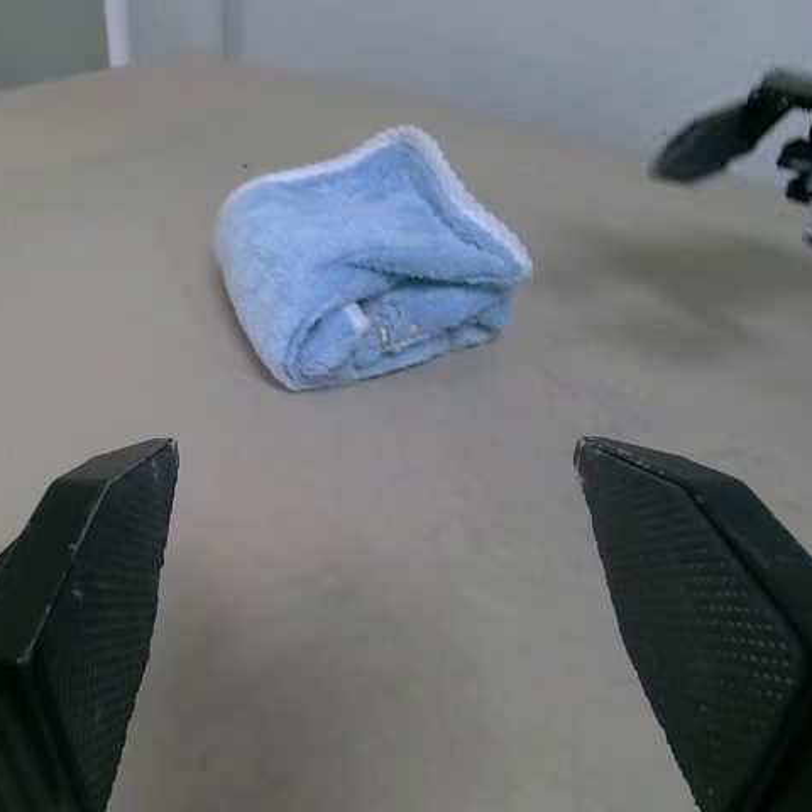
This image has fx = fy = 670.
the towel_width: 0.118m.
